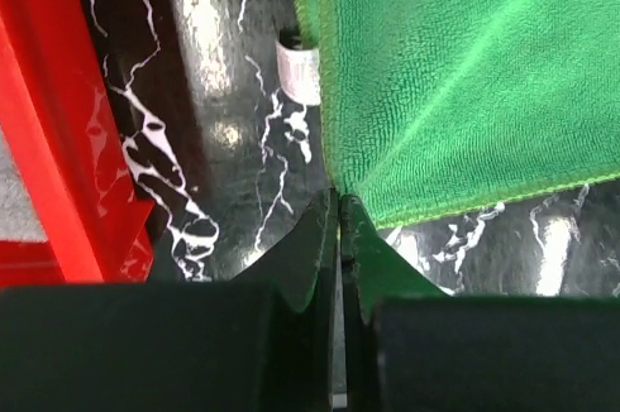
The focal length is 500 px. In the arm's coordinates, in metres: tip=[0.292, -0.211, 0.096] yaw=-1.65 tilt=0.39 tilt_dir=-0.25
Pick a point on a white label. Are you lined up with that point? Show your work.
White label: at (299, 66)
Spot straight below the gripper: (337, 175)
Error right in the image ~ -0.012 m
Error up in the image ~ 0.018 m
Image right, in the arm's axes = (cos(yaw), sin(yaw)) = (cos(-1.65), sin(-1.65)) = (-0.079, -0.997)
Image up, in the arm's axes = (-sin(yaw), cos(yaw)) = (0.997, -0.079)
Move = error right * image right + error up * image up = -0.012 * (-0.079, -0.997) + 0.018 * (0.997, -0.079) = (0.019, 0.011) m
New position = tip + move = (0.292, -0.211) + (0.019, 0.011) = (0.311, -0.200) m
Length of the move = sqrt(0.019**2 + 0.011**2) = 0.022 m
Lined up (within 0.02 m)? 0.022 >= 0.02, so no
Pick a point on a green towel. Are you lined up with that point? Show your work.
Green towel: at (524, 3)
Spot straight below the gripper: (337, 175)
Error right in the image ~ 0.072 m
Error up in the image ~ 0.048 m
Image right, in the arm's axes = (cos(yaw), sin(yaw)) = (cos(-1.65), sin(-1.65)) = (-0.079, -0.997)
Image up, in the arm's axes = (-sin(yaw), cos(yaw)) = (0.997, -0.079)
Move = error right * image right + error up * image up = 0.072 * (-0.079, -0.997) + 0.048 * (0.997, -0.079) = (0.042, -0.076) m
New position = tip + move = (0.292, -0.211) + (0.042, -0.076) = (0.334, -0.287) m
Length of the move = sqrt(0.042**2 + (-0.076)**2) = 0.087 m
Lined up (within 0.02 m)? 0.087 >= 0.02, so no
